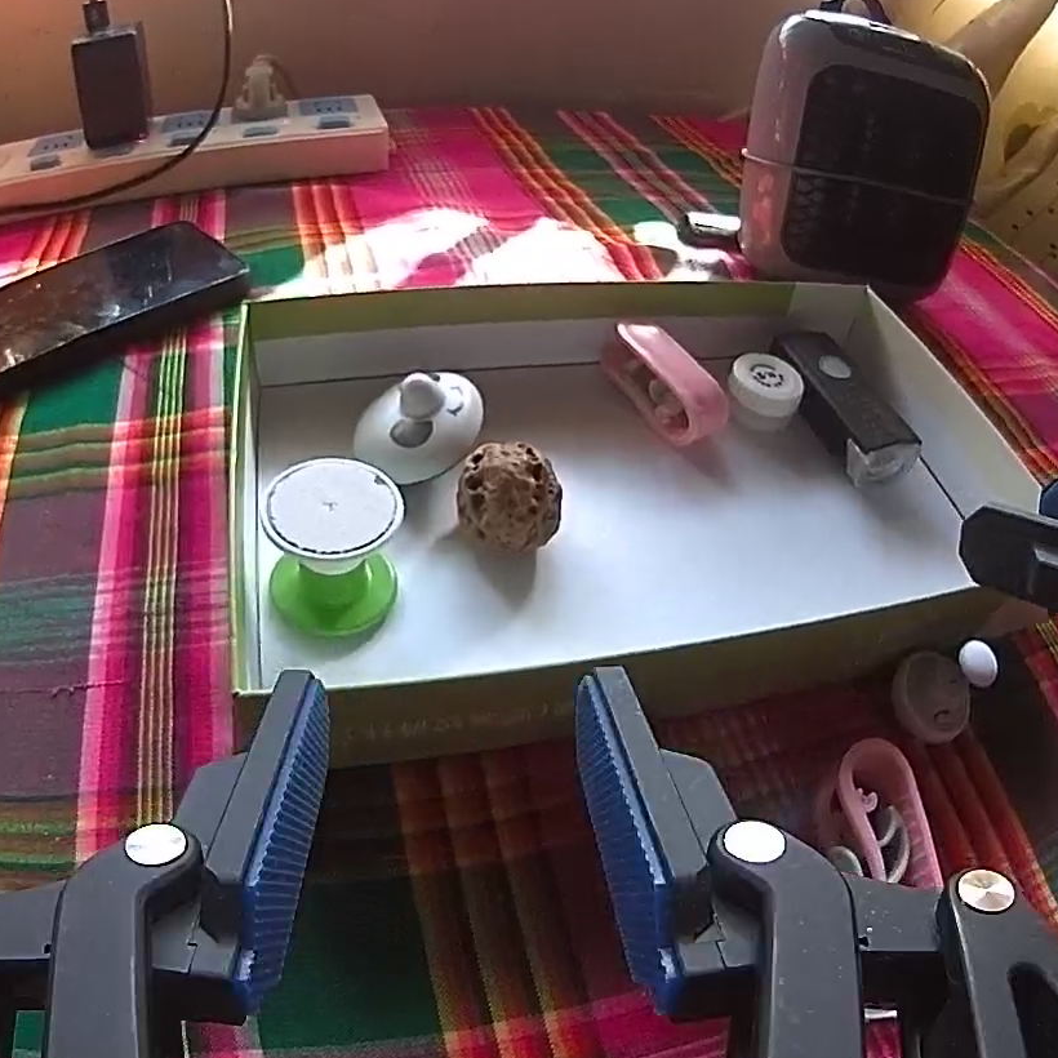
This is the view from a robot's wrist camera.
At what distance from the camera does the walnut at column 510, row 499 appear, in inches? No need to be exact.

8 inches.

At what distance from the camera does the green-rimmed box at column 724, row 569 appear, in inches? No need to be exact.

9 inches.

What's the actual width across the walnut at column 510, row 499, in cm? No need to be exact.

3 centimeters.

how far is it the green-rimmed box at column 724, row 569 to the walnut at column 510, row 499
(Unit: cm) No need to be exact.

7 centimeters.

